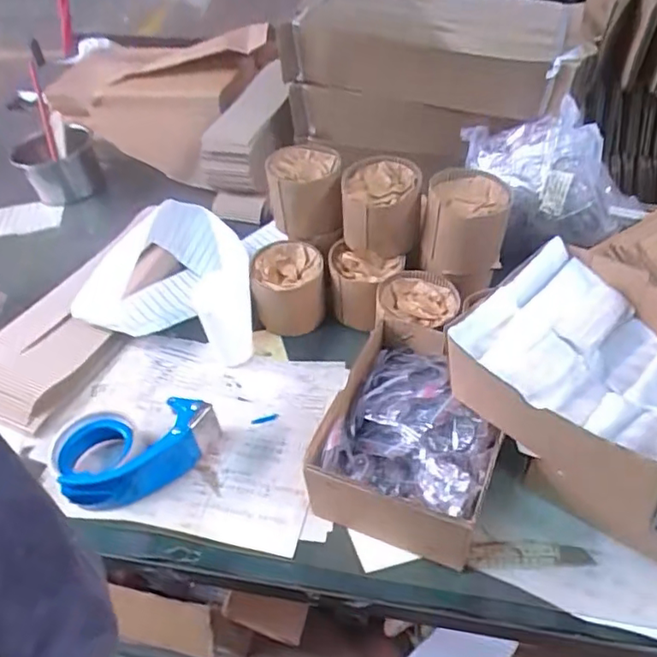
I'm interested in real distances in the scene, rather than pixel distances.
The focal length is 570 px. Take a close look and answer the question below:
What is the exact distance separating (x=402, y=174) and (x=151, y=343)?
0.37 meters

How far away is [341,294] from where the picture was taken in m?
0.70

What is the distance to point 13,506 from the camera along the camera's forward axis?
277 millimetres

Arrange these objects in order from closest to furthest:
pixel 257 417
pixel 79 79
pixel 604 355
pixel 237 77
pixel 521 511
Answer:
pixel 604 355 → pixel 521 511 → pixel 257 417 → pixel 237 77 → pixel 79 79

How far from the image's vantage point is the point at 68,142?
98.3 centimetres

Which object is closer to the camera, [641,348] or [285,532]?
[641,348]

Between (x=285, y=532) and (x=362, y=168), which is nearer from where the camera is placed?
(x=285, y=532)

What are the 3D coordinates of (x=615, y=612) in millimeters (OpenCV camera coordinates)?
(240, 237, 478)

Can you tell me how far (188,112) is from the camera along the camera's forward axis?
1055mm

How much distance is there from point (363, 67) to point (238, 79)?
373mm

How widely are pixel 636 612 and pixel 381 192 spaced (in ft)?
1.55

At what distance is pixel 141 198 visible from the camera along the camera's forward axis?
941 mm

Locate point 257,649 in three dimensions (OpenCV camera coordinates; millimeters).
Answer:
(-105, 476, 849)

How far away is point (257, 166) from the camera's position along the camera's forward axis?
3.031 feet

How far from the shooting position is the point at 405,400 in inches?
21.55

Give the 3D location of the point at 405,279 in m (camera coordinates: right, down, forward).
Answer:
(0.090, -0.057, 0.662)

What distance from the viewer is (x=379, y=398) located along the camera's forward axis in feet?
1.83

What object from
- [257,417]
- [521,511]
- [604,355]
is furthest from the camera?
[257,417]

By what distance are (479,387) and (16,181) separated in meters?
1.09

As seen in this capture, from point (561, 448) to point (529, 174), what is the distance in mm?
367

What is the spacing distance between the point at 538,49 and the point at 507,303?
0.43 metres

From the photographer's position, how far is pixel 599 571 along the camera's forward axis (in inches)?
19.59

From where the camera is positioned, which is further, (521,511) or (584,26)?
(584,26)
